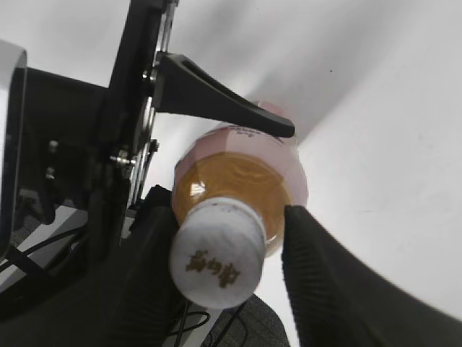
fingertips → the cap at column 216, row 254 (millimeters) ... 26
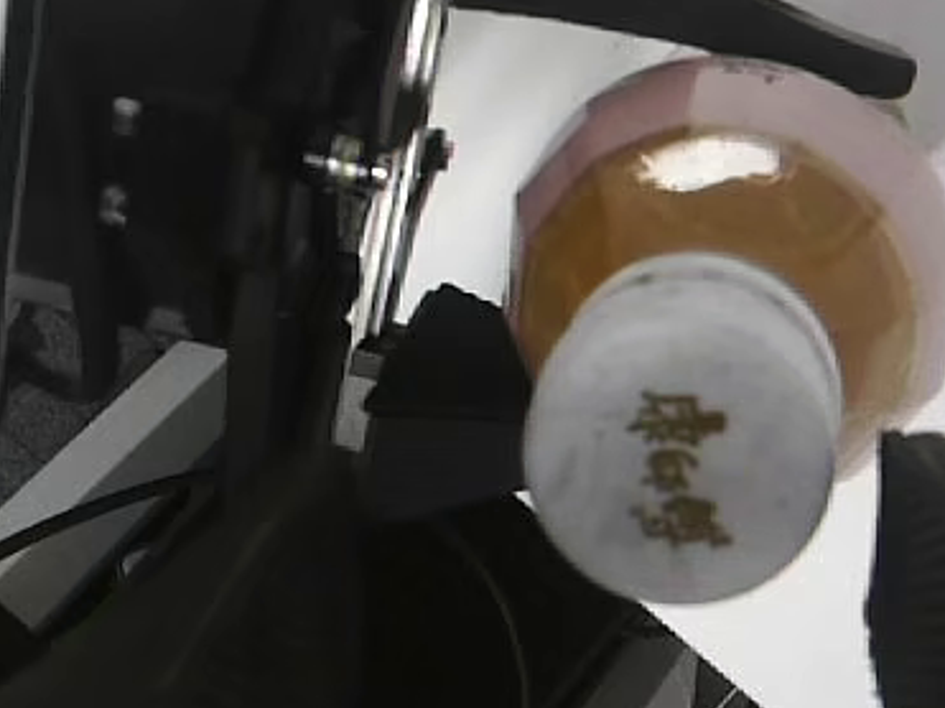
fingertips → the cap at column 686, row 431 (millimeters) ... 21
